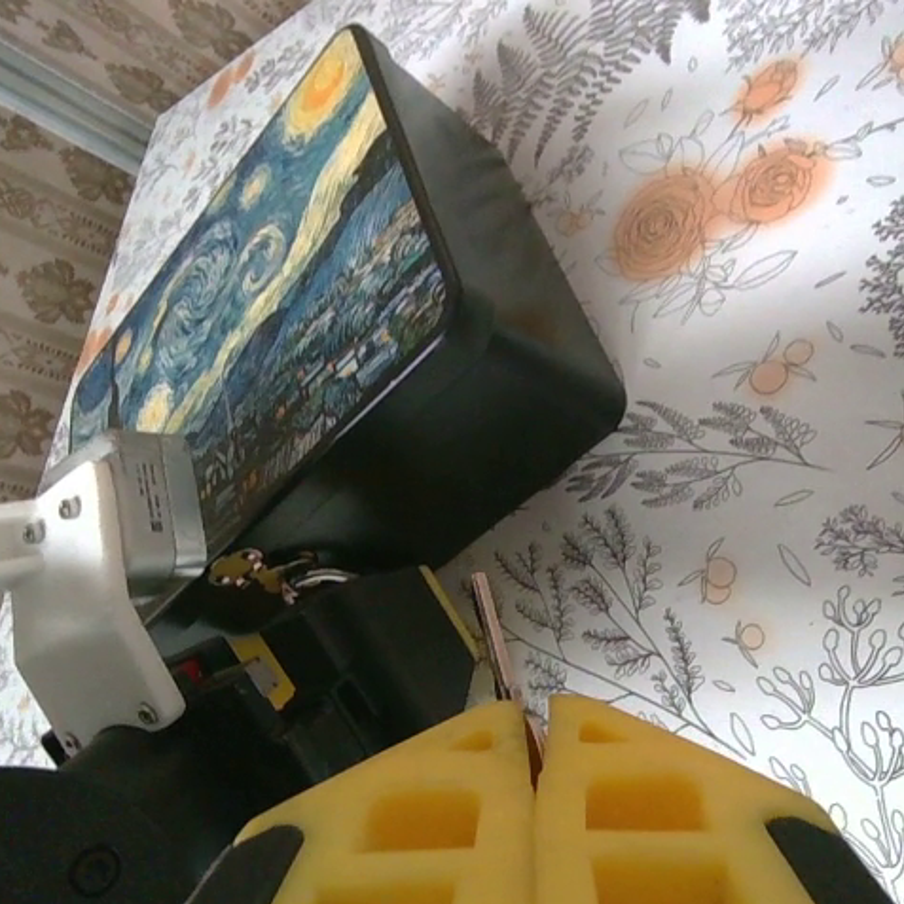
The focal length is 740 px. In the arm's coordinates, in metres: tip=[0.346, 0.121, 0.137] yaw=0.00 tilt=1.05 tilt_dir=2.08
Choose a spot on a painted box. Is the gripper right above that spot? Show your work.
Painted box: at (290, 323)
Where the gripper would land: (854, 753)
Offset right in the image: about -0.127 m
Offset up in the image: about 0.136 m
Image right, in the arm's axes = (cos(yaw), sin(yaw)) = (cos(0.00), sin(0.00)) = (1.000, 0.000)
Image up, in the arm's axes = (-sin(yaw), cos(yaw)) = (0.000, 1.000)
Move = offset right * image right + offset up * image up = -0.127 * (1.000, 0.000) + 0.136 * (0.000, 1.000) = (-0.127, 0.136) m
New position = tip + move = (0.346, 0.121) + (-0.127, 0.136) = (0.219, 0.257) m
Distance to move = sqrt((-0.127)^2 + 0.136^2) = 0.186 m
Lined up (within 0.02 m)? 0.186 >= 0.02, so no
